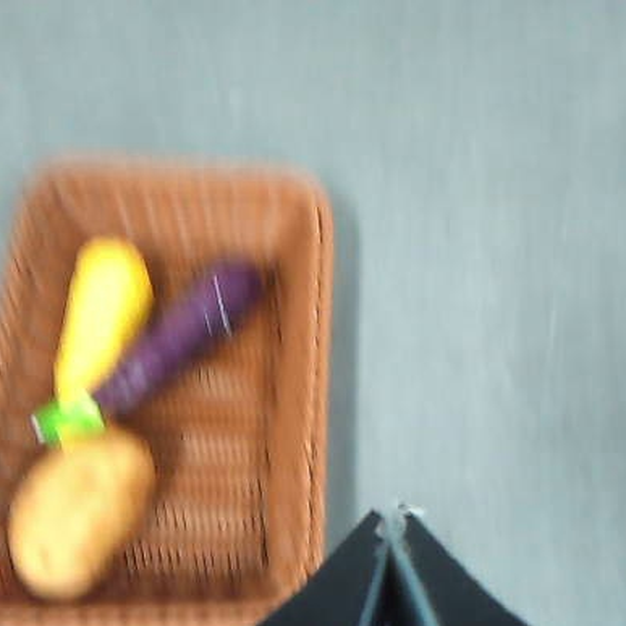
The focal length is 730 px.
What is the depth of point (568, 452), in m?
0.513
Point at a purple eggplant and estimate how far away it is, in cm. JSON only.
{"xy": [173, 346], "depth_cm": 44.1}
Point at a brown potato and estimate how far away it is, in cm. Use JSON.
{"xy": [80, 515], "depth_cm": 39.0}
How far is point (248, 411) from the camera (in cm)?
48.7
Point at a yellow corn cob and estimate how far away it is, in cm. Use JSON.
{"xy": [102, 317], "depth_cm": 44.9}
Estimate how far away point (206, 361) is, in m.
0.497
